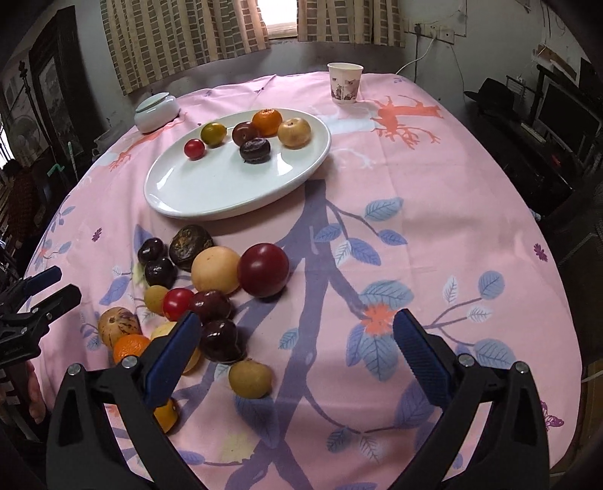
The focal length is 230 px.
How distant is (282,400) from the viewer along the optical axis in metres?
0.13

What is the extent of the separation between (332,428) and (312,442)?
1.7cm

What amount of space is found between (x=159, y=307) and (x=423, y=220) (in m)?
0.26

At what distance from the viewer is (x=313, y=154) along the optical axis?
0.28m

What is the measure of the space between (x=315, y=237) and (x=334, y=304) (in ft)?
0.22

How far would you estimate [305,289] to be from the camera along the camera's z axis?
183 millimetres

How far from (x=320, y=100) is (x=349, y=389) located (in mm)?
505

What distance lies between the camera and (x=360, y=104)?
1.265ft

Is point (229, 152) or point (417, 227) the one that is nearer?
point (417, 227)

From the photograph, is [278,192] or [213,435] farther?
[278,192]

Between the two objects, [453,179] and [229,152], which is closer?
[453,179]

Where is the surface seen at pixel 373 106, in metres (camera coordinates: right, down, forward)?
(0.144, -0.270, 0.372)

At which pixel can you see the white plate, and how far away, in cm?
[312,166], 22.1 cm

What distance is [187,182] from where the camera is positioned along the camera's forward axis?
0.28 meters

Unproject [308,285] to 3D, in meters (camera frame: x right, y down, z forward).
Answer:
(0.008, 0.031, 0.185)

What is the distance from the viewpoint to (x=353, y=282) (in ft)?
0.59

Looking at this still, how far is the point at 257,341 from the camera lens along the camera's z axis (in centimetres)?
16.0

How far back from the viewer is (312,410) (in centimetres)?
12.5
